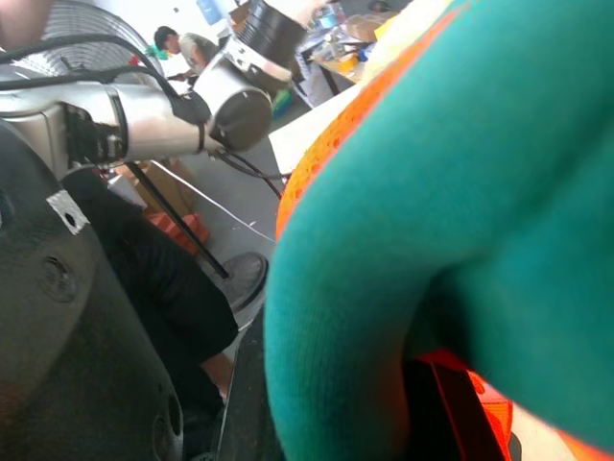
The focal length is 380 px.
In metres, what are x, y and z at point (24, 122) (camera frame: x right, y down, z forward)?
(-0.179, -0.070, 0.241)

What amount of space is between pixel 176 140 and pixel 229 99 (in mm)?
61

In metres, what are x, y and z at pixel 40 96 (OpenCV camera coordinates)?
(-0.182, -0.094, 0.260)

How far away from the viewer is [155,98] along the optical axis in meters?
0.322

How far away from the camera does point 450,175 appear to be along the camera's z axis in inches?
1.92

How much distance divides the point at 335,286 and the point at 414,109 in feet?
0.083

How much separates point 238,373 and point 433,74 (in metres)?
0.054

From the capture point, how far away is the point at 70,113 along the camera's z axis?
27.6 centimetres

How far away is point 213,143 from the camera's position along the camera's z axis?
13.93 inches

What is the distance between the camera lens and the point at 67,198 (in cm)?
22.2

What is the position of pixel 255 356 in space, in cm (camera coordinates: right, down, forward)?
(-0.8, 2.1, 6.3)

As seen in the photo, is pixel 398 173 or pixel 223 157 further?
pixel 223 157

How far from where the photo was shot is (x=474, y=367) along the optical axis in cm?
6.1

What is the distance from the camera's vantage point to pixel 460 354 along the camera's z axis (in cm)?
6.1

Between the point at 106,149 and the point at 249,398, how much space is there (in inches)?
11.77

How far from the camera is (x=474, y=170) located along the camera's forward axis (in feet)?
0.159

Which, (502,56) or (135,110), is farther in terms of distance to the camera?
(135,110)

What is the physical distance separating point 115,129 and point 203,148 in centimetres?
7.7

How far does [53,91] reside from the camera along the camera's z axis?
27.0cm
